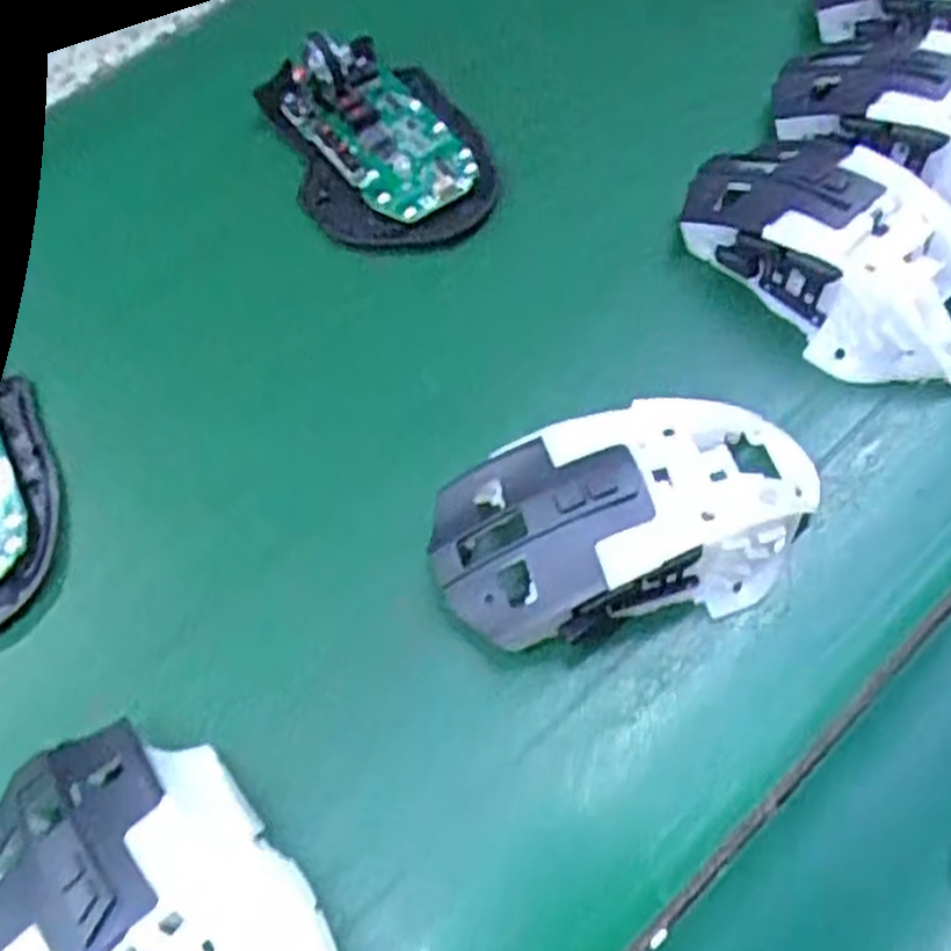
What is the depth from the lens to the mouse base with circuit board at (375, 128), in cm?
36.1
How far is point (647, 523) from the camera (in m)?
0.251
